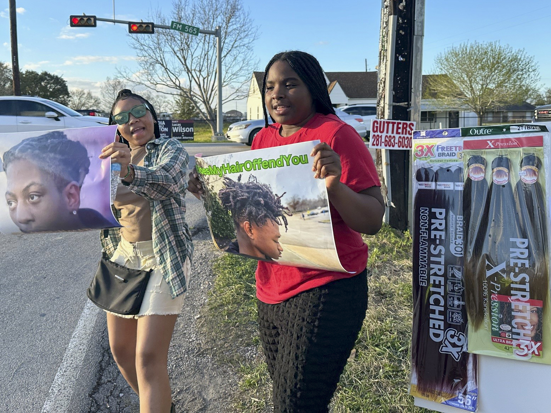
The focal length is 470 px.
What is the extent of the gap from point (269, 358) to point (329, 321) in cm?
43

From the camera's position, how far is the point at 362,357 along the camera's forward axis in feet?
10.3

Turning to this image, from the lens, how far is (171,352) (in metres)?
3.58

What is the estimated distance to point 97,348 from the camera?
3.60 m

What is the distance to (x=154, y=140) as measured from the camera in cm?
250

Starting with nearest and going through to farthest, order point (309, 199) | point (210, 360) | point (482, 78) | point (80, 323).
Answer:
point (309, 199) → point (210, 360) → point (80, 323) → point (482, 78)

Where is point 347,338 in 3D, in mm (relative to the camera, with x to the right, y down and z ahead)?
(283, 523, 1853)

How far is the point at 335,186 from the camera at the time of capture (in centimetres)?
165

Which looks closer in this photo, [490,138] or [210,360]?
[490,138]

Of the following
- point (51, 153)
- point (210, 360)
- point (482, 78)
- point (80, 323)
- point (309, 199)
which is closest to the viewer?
point (309, 199)

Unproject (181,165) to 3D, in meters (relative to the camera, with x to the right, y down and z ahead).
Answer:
(-0.48, -0.21, 2.36)

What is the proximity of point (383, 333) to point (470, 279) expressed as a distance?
1556mm

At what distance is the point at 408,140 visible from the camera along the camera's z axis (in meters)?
5.37

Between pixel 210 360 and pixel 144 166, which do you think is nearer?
pixel 144 166

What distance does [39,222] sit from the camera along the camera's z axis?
2276 mm

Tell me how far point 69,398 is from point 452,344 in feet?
7.73

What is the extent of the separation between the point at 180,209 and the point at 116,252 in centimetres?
44

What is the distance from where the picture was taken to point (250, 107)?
61.3m

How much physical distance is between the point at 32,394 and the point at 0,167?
1.57 m

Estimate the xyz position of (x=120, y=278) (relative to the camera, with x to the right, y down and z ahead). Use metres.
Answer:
(-0.82, 0.38, 2.45)

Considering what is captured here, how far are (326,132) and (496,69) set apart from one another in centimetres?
4193

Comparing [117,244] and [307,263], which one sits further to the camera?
[117,244]

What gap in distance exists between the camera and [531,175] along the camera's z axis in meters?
1.83
